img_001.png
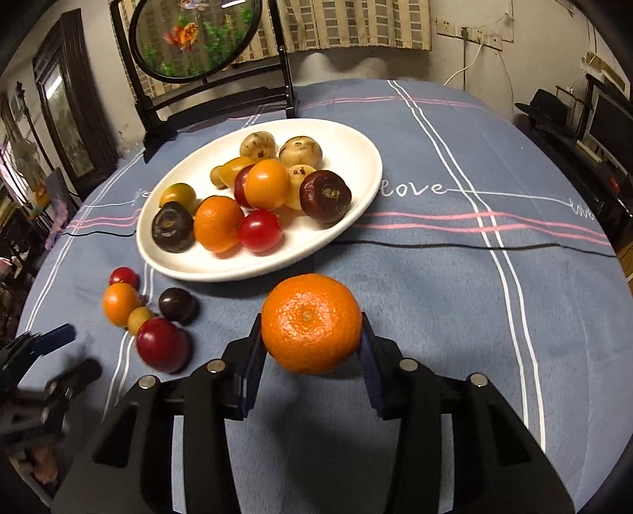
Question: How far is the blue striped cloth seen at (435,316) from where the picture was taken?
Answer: 13.8 cm

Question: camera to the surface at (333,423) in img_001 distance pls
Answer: 11.0 cm

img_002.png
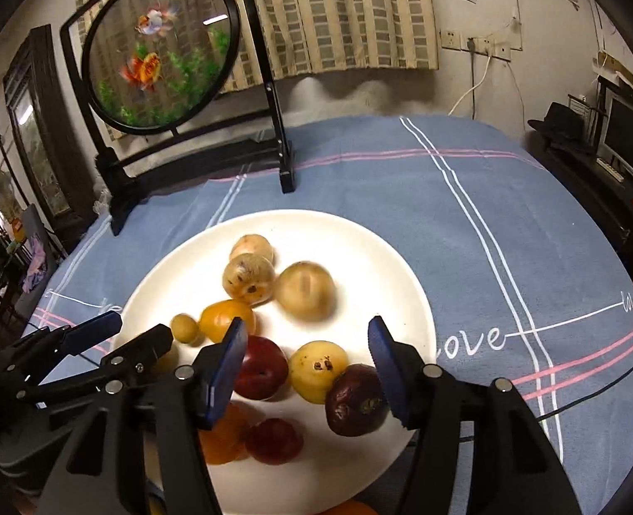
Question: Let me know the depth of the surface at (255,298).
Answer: 19.2 cm

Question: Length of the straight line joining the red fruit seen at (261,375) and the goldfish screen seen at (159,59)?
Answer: 43.2 cm

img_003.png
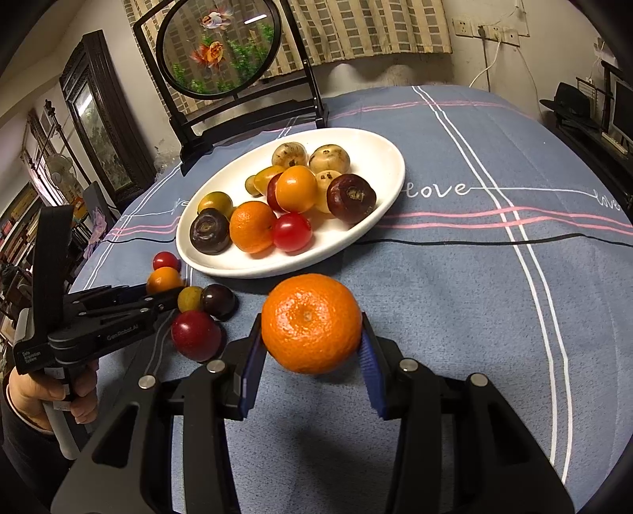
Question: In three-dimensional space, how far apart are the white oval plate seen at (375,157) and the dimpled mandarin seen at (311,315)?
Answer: 21.3 cm

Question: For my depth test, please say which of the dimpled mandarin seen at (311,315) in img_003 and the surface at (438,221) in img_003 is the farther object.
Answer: the surface at (438,221) in img_003

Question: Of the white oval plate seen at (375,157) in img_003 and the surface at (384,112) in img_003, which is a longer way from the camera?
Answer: the surface at (384,112) in img_003

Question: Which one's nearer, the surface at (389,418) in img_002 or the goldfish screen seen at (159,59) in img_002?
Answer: the surface at (389,418) in img_002

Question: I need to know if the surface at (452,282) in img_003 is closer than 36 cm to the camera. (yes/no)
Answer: yes

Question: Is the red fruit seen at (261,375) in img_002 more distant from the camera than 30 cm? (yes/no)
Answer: no

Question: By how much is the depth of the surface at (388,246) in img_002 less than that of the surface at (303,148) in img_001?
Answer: 3.5 cm

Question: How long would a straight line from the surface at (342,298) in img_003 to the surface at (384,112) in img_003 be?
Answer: 41.2 cm

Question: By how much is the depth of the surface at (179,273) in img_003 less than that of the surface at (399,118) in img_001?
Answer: 6.9 cm

